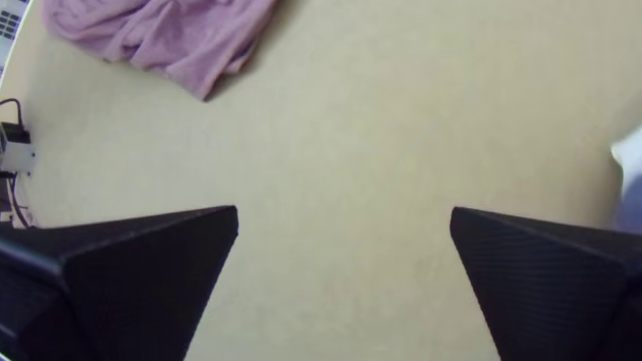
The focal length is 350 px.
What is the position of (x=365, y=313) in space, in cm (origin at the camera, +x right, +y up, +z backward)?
(3.5, -11.1, -27.5)

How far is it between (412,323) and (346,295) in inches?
2.31

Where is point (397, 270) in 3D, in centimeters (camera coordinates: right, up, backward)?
(5.9, -7.2, -26.5)

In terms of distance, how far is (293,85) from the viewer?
0.286m

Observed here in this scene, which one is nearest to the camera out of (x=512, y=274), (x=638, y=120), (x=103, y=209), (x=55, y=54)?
(x=512, y=274)

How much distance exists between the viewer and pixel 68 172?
15.83 inches

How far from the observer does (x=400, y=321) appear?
26.6cm

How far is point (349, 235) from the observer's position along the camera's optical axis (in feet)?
0.906

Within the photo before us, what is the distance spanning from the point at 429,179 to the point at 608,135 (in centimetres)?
15.4

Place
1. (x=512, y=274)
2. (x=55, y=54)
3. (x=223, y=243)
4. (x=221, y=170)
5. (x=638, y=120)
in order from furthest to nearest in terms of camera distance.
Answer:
(x=55, y=54) > (x=221, y=170) > (x=638, y=120) > (x=223, y=243) > (x=512, y=274)

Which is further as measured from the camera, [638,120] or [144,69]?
[144,69]

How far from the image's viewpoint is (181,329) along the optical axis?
0.257ft

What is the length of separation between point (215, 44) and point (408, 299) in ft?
0.929

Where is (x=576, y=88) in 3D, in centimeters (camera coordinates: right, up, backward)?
(19.8, 6.5, -21.2)

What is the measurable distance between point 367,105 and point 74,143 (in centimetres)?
39.9

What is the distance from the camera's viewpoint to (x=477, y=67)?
0.238 metres

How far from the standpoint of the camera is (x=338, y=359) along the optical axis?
0.284 meters

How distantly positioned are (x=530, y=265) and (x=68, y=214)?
1.743 feet

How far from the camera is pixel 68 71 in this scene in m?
0.404

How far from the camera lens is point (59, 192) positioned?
41.4 centimetres

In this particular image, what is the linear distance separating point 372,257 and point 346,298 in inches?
1.68

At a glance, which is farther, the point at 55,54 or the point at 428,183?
the point at 55,54

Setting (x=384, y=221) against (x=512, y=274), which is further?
(x=384, y=221)
